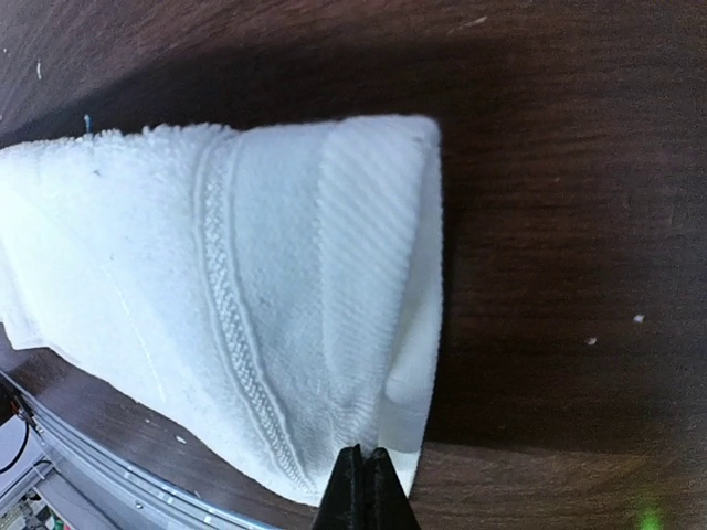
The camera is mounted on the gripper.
Tell me the distance from the camera to point (x=463, y=349). Answer in meters. Number only.
0.081

Depth reading at point (x=336, y=361) (meters)? Number only.
0.074

From point (x=451, y=163), how far is point (x=274, y=305) (meters)? Number only.
0.044

Which is more close to camera, point (x=451, y=163) or point (x=209, y=351)?
point (x=451, y=163)

Which object has the greater depth, point (x=436, y=466) or point (x=620, y=274)?
point (x=436, y=466)

How far does the camera sit from point (x=274, y=305) (meters)? Number only.
0.073

